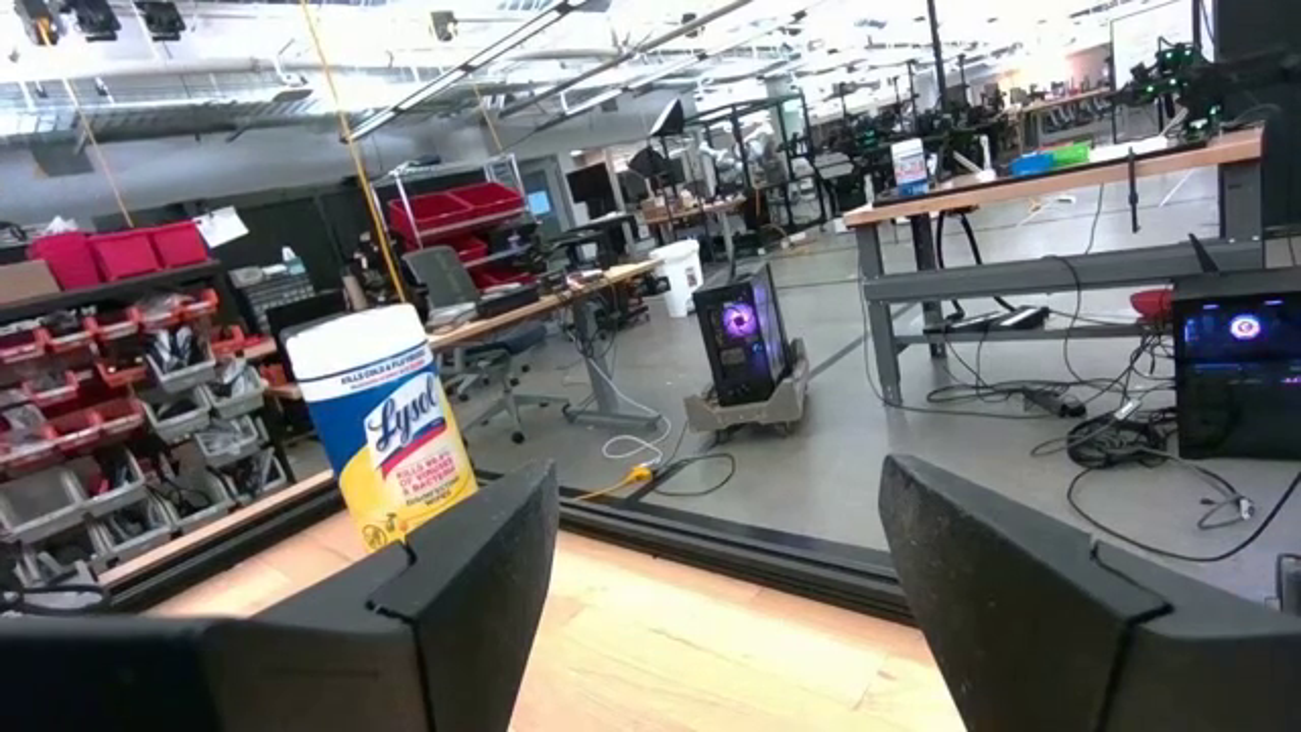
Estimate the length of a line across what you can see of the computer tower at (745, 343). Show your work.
Actual size ≈ 47.8 cm
Endpoints: (731, 282), (759, 400)
Size in pixels = √((759 − 731)² + (400 − 282)²) = 121 px
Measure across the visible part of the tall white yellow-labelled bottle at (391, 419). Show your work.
Actual size ≈ 9.8 cm
Endpoints: (324, 445), (445, 399)
Size in pixels = √((445 − 324)² + (445 − 399)²) = 129 px
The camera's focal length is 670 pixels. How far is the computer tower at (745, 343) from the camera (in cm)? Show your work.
Depth = focal length × actual size / size in pixels = 670 × 47.8 / 121 = 264.7 cm
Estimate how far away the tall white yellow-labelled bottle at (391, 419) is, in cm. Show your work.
Depth = focal length × actual size / size in pixels = 670 × 9.8 / 129 = 50.9 cm
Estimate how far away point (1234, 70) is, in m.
1.999
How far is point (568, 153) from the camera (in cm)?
490.0
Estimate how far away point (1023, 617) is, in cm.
7.1
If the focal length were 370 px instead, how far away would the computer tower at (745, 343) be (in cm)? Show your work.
Depth = focal length × actual size / size in pixels = 370 × 47.8 / 121 = 146.2 cm
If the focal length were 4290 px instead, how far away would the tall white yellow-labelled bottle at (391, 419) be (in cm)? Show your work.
Depth = focal length × actual size / size in pixels = 4290 × 9.8 / 129 = 325.9 cm
